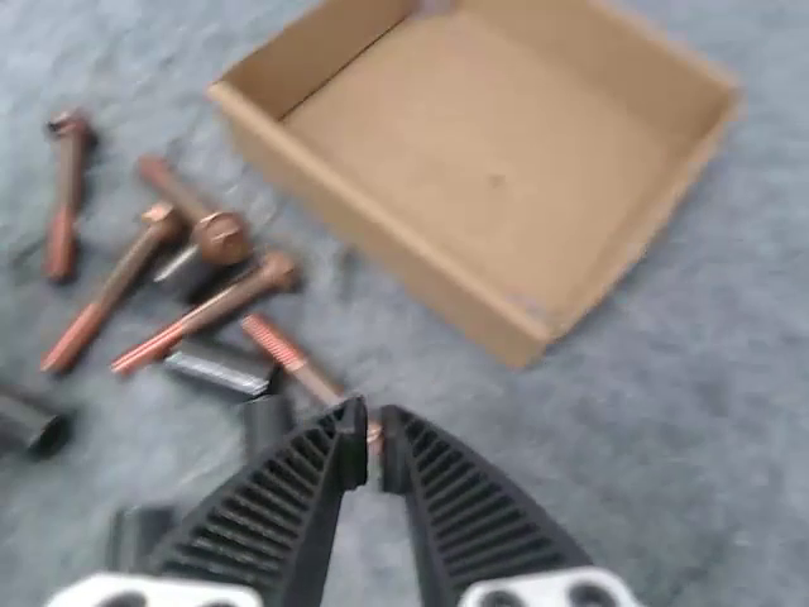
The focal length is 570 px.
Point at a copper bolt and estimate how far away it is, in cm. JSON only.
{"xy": [164, 226], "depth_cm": 23.1}
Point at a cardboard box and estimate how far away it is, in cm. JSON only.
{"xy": [503, 148], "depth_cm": 26.4}
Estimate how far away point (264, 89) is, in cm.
24.4
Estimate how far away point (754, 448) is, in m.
0.215
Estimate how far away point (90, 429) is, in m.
0.208
